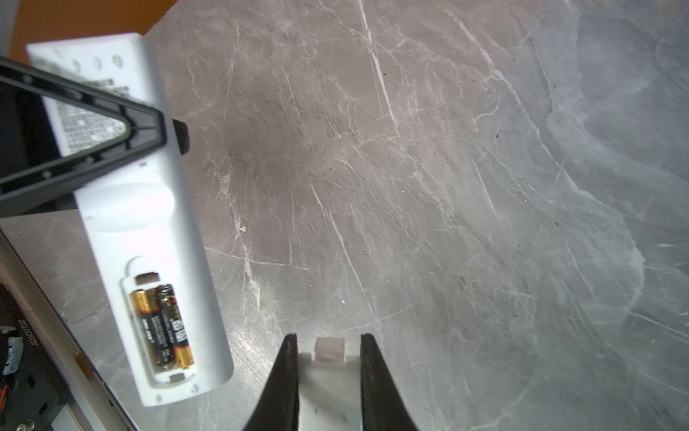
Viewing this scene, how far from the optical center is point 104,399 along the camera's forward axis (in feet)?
0.827

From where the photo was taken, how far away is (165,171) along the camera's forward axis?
12.0cm

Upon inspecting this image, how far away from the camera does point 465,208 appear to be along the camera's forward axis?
24.2cm

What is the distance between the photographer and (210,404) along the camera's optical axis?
0.226m

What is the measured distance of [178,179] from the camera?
124mm

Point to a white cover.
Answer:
(327, 381)

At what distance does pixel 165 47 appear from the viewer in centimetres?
41.5

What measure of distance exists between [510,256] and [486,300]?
1.75 inches

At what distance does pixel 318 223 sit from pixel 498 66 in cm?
27.5

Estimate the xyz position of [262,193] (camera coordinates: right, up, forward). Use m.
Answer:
(-0.088, 0.016, 0.289)

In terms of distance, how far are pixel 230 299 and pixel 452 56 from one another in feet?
1.229

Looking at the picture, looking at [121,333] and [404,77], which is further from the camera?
[404,77]

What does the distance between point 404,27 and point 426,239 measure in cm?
27.8

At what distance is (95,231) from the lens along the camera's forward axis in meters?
0.119

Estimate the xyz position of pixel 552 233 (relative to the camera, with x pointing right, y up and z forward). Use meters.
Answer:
(0.199, -0.022, 0.222)

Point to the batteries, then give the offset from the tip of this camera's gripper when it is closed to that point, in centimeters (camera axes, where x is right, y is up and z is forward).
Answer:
(162, 328), offset (-9.1, -0.9, 3.4)

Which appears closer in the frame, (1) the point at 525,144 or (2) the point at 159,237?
(2) the point at 159,237

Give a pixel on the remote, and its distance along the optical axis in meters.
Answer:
(149, 208), 0.120 meters

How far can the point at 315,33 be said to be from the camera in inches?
14.18

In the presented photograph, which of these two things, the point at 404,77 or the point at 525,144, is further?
the point at 404,77
